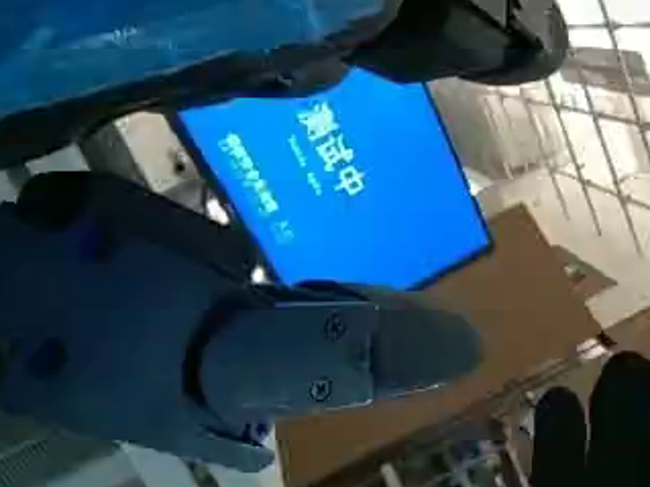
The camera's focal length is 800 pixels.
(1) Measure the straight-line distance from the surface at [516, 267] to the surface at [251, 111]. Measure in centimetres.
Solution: Roughly 277.6 cm in a straight line.
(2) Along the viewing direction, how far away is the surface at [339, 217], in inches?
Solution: Around 49.3 in.
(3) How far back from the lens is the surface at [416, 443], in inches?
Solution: It's about 129.1 in away.
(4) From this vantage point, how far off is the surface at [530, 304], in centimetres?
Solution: About 364.5 cm.
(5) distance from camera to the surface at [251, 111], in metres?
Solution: The depth is 1.194 m.
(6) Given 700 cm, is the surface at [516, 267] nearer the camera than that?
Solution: yes
